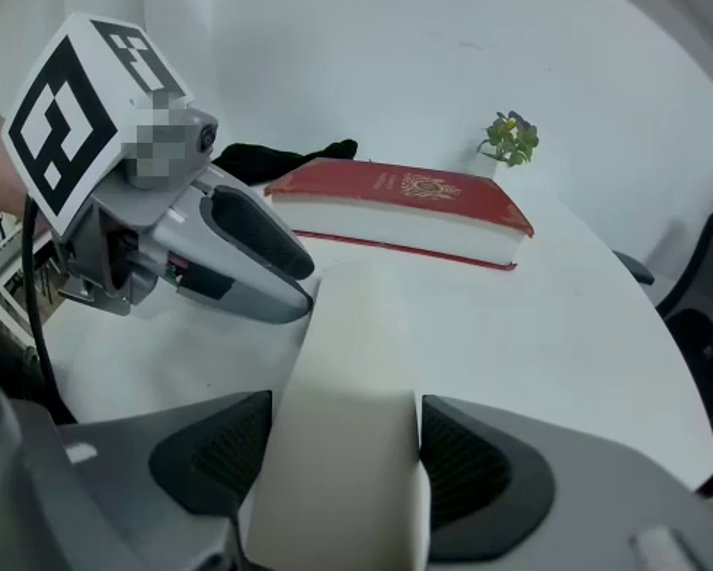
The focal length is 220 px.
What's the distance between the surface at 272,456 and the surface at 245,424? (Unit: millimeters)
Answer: About 21 mm
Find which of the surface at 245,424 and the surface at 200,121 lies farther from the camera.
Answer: The surface at 200,121
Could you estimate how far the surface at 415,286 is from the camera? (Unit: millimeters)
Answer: About 184 mm
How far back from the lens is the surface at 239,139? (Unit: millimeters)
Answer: About 466 mm
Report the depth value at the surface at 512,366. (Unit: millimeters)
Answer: About 129 mm
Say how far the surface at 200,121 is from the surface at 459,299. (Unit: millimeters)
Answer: About 214 mm
